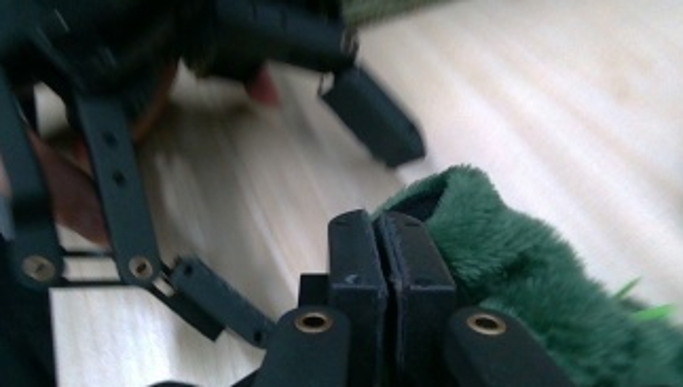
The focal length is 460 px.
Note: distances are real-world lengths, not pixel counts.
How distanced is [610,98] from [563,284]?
127 millimetres

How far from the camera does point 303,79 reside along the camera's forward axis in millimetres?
221

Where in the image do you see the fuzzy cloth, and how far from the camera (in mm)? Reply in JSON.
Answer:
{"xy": [523, 278], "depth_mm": 102}

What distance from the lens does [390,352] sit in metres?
0.07

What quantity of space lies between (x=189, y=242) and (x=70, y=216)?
5.3 cm

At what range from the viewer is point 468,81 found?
0.21 meters

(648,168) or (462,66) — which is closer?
(648,168)

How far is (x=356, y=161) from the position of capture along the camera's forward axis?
18.9cm

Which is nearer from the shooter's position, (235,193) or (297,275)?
(297,275)

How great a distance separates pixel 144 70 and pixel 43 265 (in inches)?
2.32

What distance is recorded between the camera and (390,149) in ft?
0.56

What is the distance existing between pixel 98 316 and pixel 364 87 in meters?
0.12

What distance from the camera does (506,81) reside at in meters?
0.20

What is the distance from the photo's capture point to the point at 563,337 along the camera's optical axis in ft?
0.31

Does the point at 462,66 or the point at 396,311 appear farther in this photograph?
the point at 462,66

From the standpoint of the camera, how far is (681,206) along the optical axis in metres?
0.16

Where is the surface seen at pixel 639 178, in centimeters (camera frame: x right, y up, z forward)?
(10.8, 0.5, 17.0)

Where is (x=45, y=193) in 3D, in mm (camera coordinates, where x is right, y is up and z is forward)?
(-70, 0, 105)
